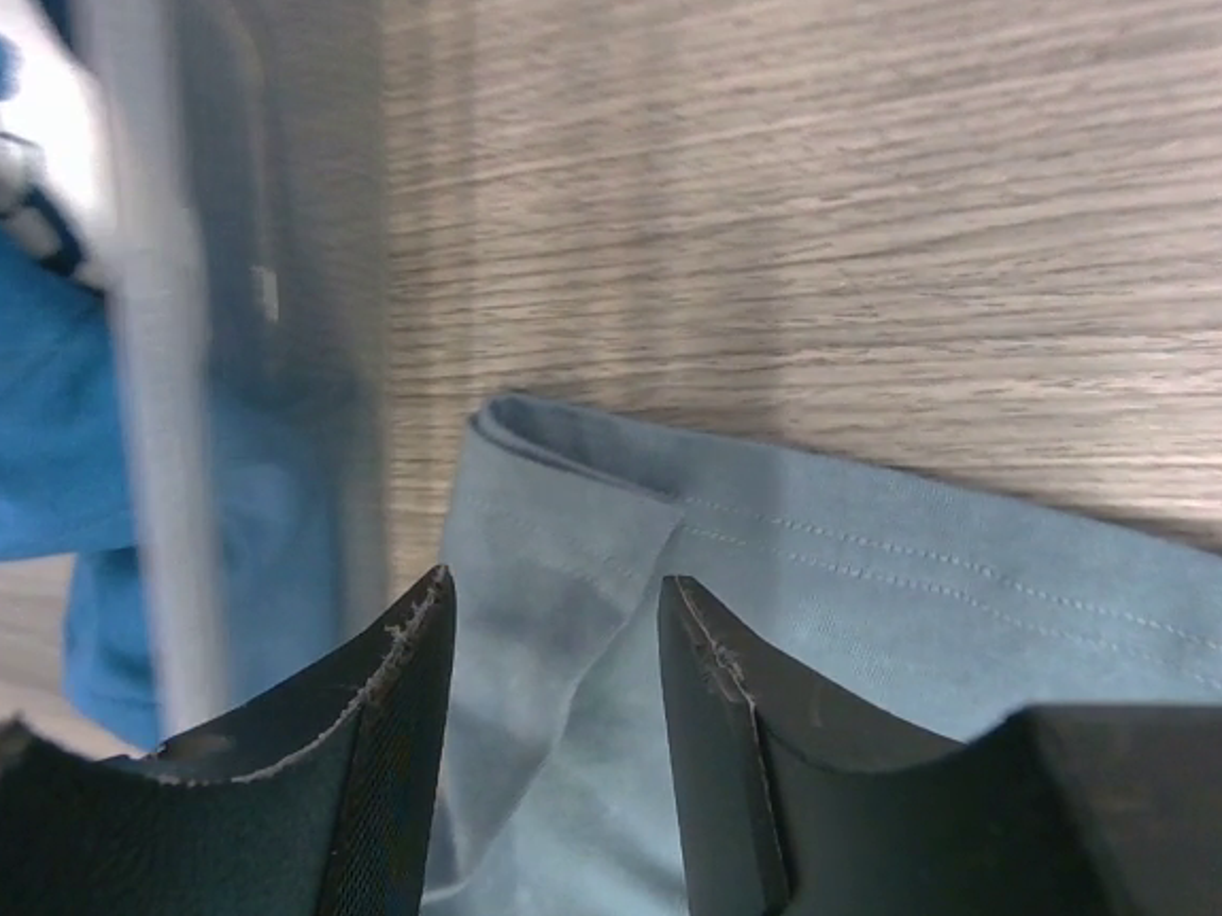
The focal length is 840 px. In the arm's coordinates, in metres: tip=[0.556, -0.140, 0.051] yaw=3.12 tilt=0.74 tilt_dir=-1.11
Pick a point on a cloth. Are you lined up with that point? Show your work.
Cloth: pixel (959, 606)
Going straight down, the gripper lands at: (609, 549)
Error right in the image ≈ 0.066 m
Error up in the image ≈ -0.003 m
Image right, in the arm's axes = (cos(yaw), sin(yaw)) = (cos(3.12), sin(3.12)) = (-1.000, 0.022)
Image up, in the arm's axes = (-sin(yaw), cos(yaw)) = (-0.022, -1.000)
Move = error right × image right + error up × image up = 0.066 × (-1.000, 0.022) + (-0.003) × (-0.022, -1.000) = (-0.066, 0.004) m
Target = tip + move = (0.556, -0.140) + (-0.066, 0.004) = (0.490, -0.136) m
Distance to move = √((-0.066)² + 0.004²) = 0.066 m
Lined up (within 0.02 m)? 0.066 ≥ 0.02, so no
